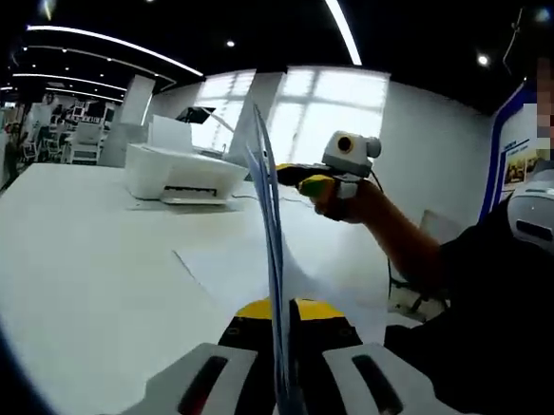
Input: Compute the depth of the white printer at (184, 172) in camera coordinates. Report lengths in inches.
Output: That's 22.6 in.
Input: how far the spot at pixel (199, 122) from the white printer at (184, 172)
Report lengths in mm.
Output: Around 2395 mm, point to point.
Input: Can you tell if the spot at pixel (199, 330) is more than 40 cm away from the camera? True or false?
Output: False
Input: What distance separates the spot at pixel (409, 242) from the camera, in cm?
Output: Roughly 30.8 cm.
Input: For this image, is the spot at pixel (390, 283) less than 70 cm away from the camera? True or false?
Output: True
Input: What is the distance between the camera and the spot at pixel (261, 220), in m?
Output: Roughly 0.673 m from the viewpoint.
